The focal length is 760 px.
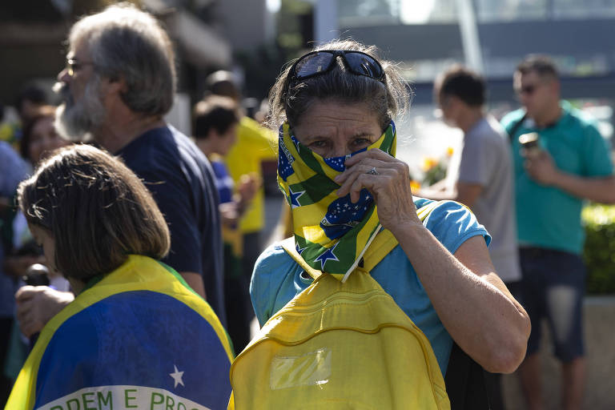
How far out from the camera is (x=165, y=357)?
205 cm

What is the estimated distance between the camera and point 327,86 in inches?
75.6

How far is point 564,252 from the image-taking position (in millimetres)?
5023

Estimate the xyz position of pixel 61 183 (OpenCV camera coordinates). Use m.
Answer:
(-0.71, -0.06, 2.17)

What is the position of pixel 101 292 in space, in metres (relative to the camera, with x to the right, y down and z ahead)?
(-0.56, 0.24, 2.05)

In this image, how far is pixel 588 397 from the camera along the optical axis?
17.8 ft

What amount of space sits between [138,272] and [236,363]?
57 cm

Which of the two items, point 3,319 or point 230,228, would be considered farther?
point 230,228

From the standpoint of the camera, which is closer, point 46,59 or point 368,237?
point 368,237

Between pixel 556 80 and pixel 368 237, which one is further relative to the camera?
pixel 556 80

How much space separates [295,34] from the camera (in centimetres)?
5222

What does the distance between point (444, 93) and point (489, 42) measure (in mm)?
2547

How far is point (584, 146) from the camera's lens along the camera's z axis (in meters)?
5.07

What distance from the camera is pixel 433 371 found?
1.62 metres

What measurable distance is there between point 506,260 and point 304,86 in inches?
119

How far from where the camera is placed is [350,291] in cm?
173

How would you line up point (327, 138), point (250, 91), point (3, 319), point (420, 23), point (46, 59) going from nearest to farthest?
point (327, 138), point (3, 319), point (420, 23), point (46, 59), point (250, 91)

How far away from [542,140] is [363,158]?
3721 millimetres

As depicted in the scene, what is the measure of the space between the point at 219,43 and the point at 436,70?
2041 cm

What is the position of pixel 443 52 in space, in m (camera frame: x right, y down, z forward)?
(1.25, -1.40, 6.95)

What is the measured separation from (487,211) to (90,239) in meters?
3.04

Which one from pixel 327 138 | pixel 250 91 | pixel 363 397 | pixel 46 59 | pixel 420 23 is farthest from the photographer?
pixel 250 91

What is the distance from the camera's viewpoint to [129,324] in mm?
2004
